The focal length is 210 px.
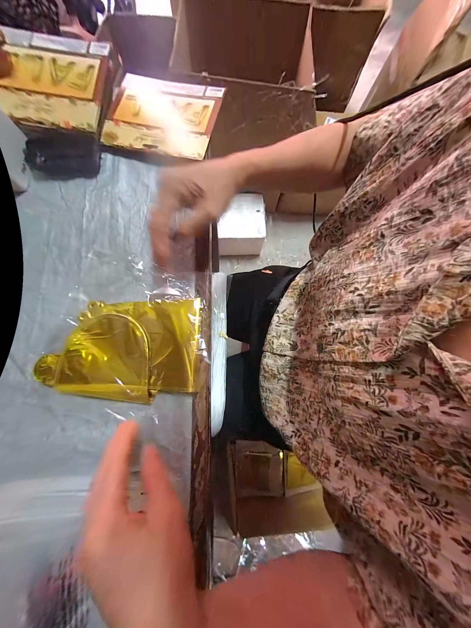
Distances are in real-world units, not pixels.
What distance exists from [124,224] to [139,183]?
0.081 metres

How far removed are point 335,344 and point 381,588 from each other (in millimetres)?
215

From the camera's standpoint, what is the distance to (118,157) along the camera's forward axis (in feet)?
1.237

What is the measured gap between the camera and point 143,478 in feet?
0.661

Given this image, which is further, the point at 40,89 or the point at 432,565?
the point at 40,89

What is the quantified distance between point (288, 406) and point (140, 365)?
0.230 meters

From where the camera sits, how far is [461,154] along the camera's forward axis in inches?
6.62

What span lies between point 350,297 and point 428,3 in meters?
1.501

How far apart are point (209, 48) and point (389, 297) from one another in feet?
4.559

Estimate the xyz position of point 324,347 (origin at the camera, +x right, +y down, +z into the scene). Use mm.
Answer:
(106, 40, 254)

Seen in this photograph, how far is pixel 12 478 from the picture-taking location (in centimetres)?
27.0

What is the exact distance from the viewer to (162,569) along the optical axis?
162mm

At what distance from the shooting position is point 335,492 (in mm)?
216

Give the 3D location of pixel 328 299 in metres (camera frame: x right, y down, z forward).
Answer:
(0.114, -0.018, 0.262)

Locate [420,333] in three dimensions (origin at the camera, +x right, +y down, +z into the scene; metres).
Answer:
(0.139, 0.015, 0.160)

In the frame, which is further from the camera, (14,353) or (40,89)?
(40,89)

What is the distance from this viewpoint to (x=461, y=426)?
13.7 centimetres

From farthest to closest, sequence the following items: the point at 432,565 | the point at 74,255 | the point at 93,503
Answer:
the point at 74,255 > the point at 93,503 > the point at 432,565

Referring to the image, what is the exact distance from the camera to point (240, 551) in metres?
0.832

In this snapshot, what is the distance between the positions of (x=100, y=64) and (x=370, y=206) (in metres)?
0.492

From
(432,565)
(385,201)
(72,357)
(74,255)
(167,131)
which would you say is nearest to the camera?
(432,565)

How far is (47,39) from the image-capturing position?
13.94 inches

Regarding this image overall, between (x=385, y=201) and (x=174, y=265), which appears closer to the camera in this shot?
(x=385, y=201)
